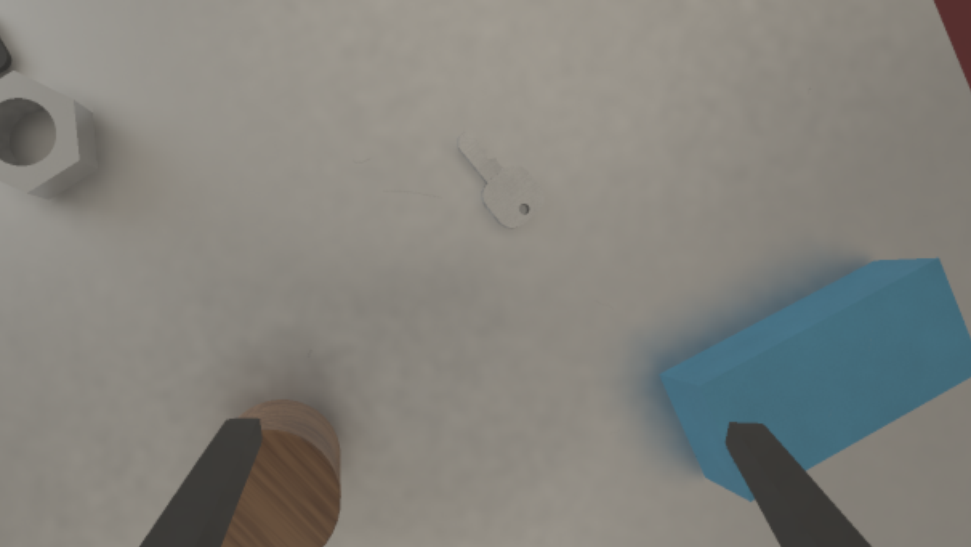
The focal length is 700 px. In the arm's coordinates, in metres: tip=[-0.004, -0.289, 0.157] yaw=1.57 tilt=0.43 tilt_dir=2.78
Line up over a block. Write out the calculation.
Block: pixel (827, 366)
Spot straight below the gripper: (439, 378)
Error right in the image ~ 0.132 m
Error up in the image ~ 0.006 m
Image right, in the arm's axes = (cos(yaw), sin(yaw)) = (cos(1.57), sin(1.57)) = (0.001, 1.000)
Image up, in the arm's axes = (-sin(yaw), cos(yaw)) = (-1.000, 0.001)
Move = error right * image right + error up * image up = 0.132 * (0.001, 1.000) + 0.006 * (-1.000, 0.001) = (-0.006, 0.132) m
Goal = tip + move = (-0.004, -0.289) + (-0.006, 0.132) = (-0.010, -0.157) m
Length of the move = sqrt((-0.006)**2 + 0.132**2) = 0.132 m
Lined up before moving (within 0.02 m)? 0.132 >= 0.02, so no
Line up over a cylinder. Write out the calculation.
Cylinder: pixel (286, 493)
Spot straight below the gripper: (439, 378)
Error right in the image ~ -0.050 m
Error up in the image ~ -0.025 m
Image right, in the arm's axes = (cos(yaw), sin(yaw)) = (cos(1.57), sin(1.57)) = (0.001, 1.000)
Image up, in the arm's axes = (-sin(yaw), cos(yaw)) = (-1.000, 0.001)
Move = error right * image right + error up * image up = -0.050 * (0.001, 1.000) + (-0.025) * (-1.000, 0.001) = (0.025, -0.050) m
Goal = tip + move = (-0.004, -0.289) + (0.025, -0.050) = (0.021, -0.339) m
Length of the move = sqrt(0.025**2 + (-0.050)**2) = 0.056 m
Lined up before moving (within 0.02 m)? 0.056 >= 0.02, so no
